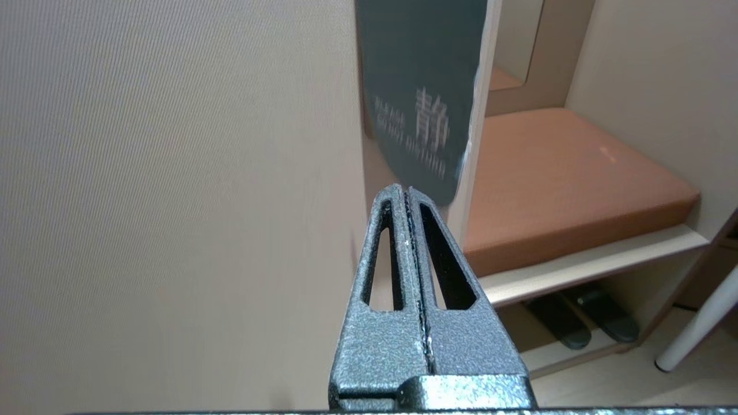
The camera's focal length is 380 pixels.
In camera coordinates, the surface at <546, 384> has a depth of 38.3 inches.
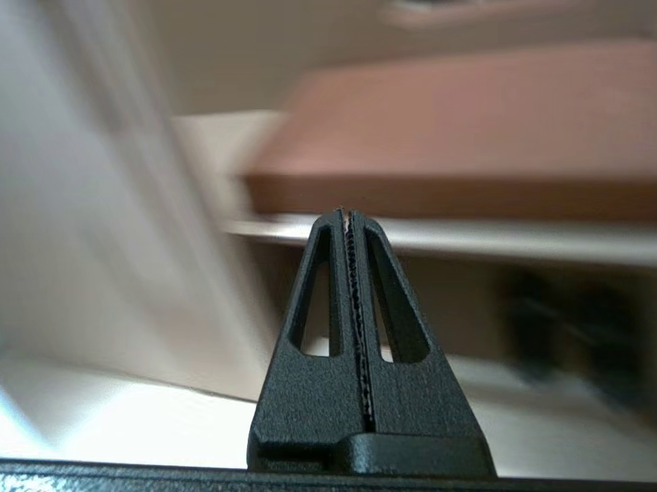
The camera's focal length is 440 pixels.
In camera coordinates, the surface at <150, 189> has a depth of 24.6 inches.
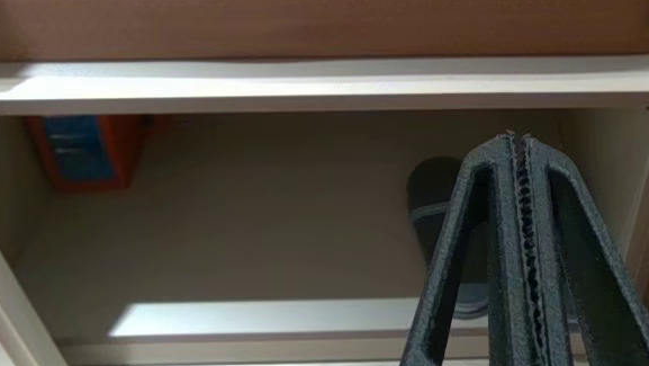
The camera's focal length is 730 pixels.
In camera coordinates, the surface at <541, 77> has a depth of 25.9 inches.
